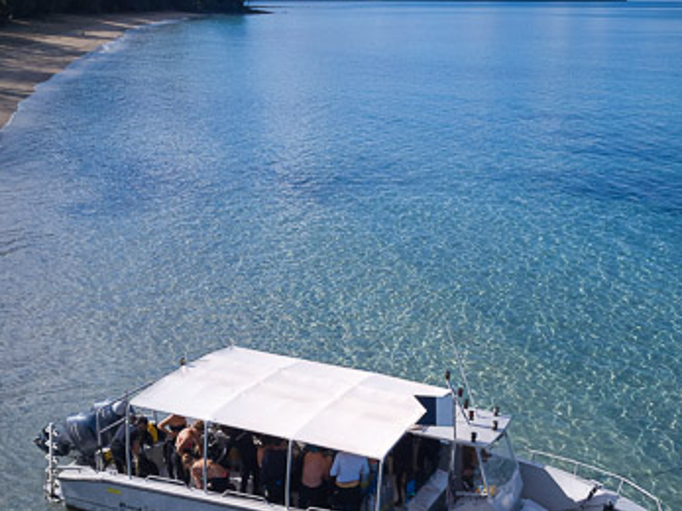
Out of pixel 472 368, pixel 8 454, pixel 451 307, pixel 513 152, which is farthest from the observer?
pixel 513 152

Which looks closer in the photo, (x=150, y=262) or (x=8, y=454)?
(x=8, y=454)

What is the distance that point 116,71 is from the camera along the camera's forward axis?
235ft

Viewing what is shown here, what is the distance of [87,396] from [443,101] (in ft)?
164

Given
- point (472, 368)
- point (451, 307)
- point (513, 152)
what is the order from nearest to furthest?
point (472, 368) < point (451, 307) < point (513, 152)

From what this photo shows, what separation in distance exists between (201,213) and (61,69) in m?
45.3

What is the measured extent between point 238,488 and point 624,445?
26.1 feet

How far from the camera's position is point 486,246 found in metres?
27.4

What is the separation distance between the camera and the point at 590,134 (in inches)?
1929

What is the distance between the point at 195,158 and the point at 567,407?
91.8 ft

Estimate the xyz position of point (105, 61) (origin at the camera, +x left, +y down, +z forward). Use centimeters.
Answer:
(2252, -1853, 7786)

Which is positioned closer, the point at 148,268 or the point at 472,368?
the point at 472,368

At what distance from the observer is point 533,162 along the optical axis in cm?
4112

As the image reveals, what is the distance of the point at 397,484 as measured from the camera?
12.0 metres

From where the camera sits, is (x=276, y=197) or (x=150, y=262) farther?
(x=276, y=197)

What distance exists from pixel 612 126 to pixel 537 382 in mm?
37843

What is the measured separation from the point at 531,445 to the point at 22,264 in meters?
17.1

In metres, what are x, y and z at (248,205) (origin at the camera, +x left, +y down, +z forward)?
(3.66, -1.99, 31.98)

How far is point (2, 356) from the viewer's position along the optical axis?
768 inches

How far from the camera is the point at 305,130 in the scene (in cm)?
4928

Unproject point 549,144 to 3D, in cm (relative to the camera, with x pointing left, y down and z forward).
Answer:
(-1217, -647, 4588)

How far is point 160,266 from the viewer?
25.2 meters

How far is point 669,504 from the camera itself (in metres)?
13.9
